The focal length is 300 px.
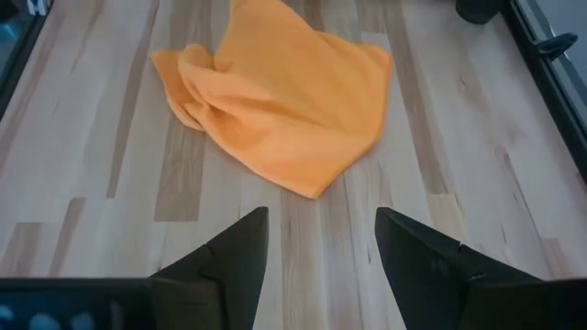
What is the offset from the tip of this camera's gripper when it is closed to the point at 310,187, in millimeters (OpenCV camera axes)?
(7, 5, 229)

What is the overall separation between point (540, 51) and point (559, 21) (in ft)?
0.300

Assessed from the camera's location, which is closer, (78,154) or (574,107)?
(78,154)

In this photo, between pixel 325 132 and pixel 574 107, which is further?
pixel 574 107

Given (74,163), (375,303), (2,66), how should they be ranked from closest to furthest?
(375,303), (74,163), (2,66)

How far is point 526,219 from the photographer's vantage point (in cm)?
35.6

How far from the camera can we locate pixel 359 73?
0.426m

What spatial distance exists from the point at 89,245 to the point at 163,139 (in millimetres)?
133

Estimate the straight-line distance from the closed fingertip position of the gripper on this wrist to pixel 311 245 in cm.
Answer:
21.7

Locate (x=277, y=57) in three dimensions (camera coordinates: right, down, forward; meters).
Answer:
(-0.025, -0.154, 0.417)

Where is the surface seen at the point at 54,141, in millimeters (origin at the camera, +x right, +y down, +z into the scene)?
(-273, -29, 334)

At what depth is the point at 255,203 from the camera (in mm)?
329

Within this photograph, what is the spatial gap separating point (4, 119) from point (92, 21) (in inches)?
6.97

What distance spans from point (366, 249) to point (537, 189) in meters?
0.247

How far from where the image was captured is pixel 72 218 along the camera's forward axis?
0.301 metres

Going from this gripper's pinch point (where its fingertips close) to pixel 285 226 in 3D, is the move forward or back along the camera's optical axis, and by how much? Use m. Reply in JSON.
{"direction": "forward", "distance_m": 0.213}

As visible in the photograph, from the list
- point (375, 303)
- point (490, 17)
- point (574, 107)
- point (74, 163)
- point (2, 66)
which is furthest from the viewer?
point (490, 17)

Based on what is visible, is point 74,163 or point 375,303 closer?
point 375,303

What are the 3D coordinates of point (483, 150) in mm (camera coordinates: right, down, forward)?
(252, -21, 393)

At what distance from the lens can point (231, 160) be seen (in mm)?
348

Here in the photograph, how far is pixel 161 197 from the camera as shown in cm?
32.0

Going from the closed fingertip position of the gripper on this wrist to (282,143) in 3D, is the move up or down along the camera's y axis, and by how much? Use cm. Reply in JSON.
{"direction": "up", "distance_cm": 4.6}

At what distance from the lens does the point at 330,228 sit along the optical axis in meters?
0.326

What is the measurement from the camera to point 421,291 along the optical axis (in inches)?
2.94

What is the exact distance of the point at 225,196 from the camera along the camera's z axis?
0.329 metres

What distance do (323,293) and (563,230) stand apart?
12.05 inches
